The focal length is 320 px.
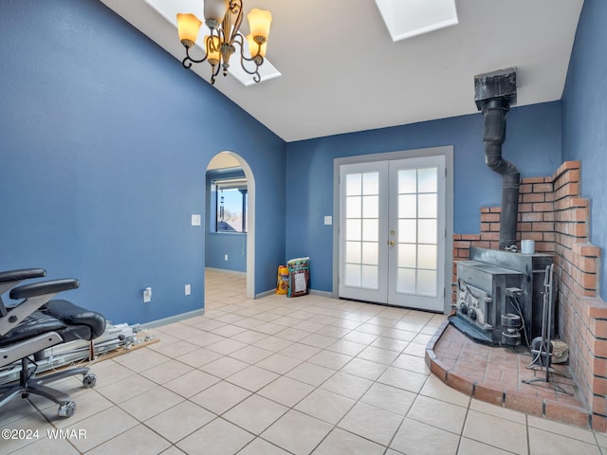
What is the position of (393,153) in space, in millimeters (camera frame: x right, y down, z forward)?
(1204, -1000, 4352)

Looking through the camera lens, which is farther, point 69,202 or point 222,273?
point 222,273

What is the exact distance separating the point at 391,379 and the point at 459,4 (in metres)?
2.86

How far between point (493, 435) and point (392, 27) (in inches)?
123

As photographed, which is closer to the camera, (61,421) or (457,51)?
(61,421)

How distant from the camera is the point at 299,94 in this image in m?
3.99

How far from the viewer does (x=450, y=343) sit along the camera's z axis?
114 inches

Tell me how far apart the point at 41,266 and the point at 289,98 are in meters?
3.14

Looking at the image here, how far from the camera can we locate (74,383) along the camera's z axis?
2.30m

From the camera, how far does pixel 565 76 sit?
9.97ft

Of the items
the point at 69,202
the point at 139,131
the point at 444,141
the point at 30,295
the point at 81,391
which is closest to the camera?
the point at 30,295

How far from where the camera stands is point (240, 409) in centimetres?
199

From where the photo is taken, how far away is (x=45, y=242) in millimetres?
2654

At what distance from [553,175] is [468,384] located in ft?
8.01

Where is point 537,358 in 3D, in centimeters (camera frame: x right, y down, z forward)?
(168, 94, 233)

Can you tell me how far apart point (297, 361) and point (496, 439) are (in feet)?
4.69

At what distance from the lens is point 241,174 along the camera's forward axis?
7.02 metres

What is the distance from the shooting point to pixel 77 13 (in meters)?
2.81

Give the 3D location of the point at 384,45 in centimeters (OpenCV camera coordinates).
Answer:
(75, -169, 300)

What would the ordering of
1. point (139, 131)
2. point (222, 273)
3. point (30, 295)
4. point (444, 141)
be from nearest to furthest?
point (30, 295)
point (139, 131)
point (444, 141)
point (222, 273)

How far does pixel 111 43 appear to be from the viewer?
3047 mm

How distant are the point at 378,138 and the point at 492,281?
2.48 metres
